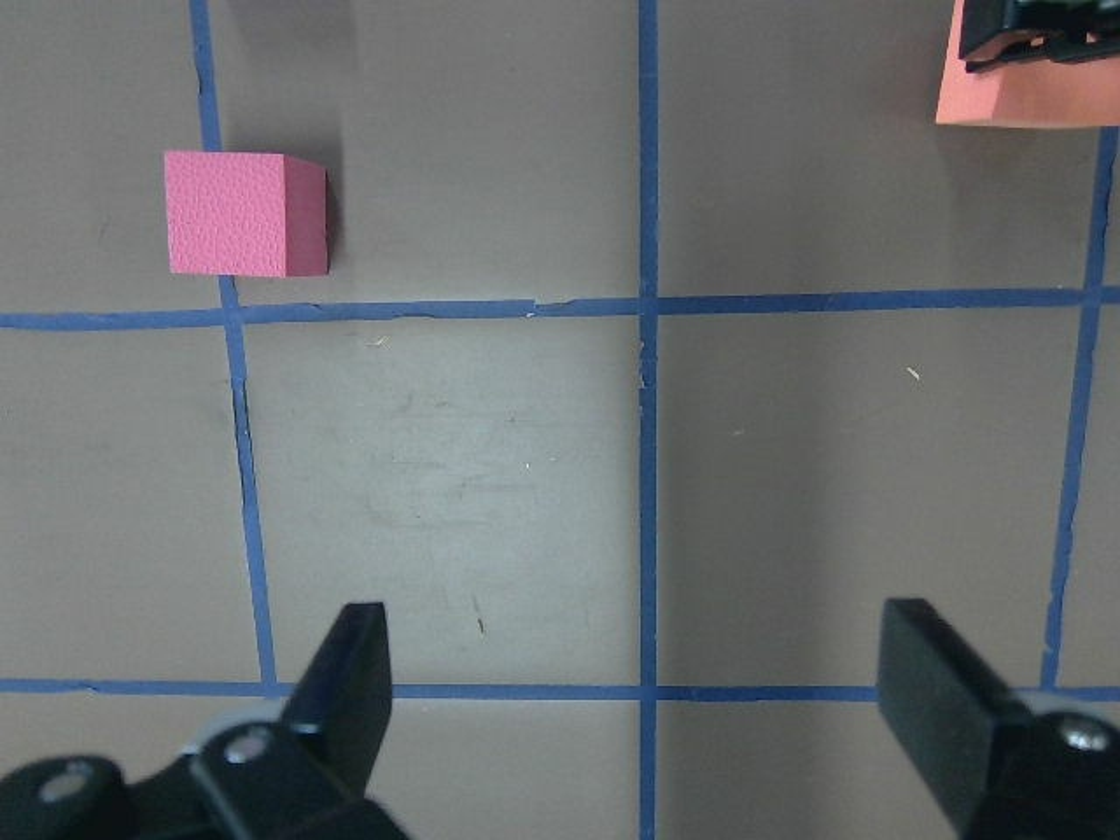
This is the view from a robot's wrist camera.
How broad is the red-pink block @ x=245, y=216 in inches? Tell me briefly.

I'd estimate 3.2 inches.

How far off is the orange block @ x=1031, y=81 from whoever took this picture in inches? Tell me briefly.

14.4 inches from the camera.

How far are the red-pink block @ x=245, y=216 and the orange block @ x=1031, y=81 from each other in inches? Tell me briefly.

About 14.6 inches, straight-line.

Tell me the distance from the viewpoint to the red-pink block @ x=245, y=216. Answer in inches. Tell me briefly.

It's about 15.8 inches away.

